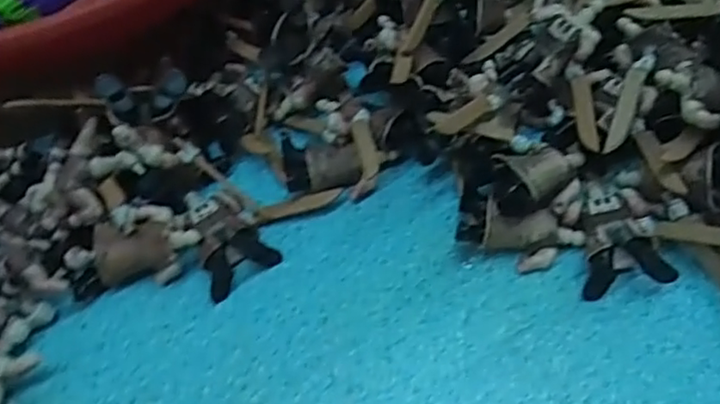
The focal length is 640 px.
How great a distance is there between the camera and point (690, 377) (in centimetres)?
26.9

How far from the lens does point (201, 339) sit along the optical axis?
0.969ft

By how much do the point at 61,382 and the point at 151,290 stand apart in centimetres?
5.6

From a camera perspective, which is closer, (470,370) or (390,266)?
(470,370)

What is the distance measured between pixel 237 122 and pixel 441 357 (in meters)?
0.166

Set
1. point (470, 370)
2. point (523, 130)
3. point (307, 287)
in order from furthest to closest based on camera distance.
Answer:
point (523, 130), point (307, 287), point (470, 370)

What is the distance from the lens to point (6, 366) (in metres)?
0.275

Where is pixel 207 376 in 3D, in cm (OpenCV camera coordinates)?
(-6.8, 7.8, 28.6)

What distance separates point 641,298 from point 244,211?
0.630ft

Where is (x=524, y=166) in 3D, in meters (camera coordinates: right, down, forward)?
(0.075, -0.016, 0.293)

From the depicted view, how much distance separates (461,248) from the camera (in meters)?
0.310

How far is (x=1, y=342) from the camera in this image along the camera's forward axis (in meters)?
0.285

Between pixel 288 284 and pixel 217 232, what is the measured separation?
0.042 metres

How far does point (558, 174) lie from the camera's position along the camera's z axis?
0.297 metres

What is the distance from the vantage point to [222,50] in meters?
0.373

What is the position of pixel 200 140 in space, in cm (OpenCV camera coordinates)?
(-8.7, -3.3, 34.8)

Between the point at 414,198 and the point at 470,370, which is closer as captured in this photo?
the point at 470,370

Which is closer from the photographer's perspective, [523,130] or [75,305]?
[75,305]

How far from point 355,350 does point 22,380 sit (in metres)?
0.146

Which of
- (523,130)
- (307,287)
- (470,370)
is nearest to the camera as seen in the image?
(470,370)

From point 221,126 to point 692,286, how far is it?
24.6cm

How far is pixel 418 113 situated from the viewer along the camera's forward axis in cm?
32.3

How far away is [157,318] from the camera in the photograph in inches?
11.88
